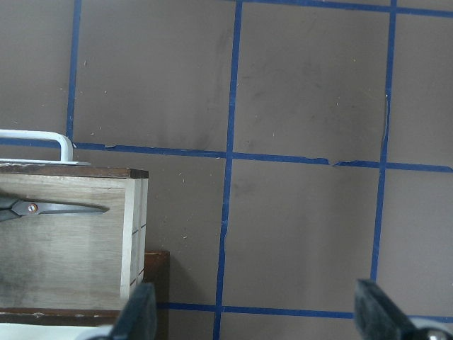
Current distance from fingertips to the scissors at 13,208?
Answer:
Around 12.8 inches
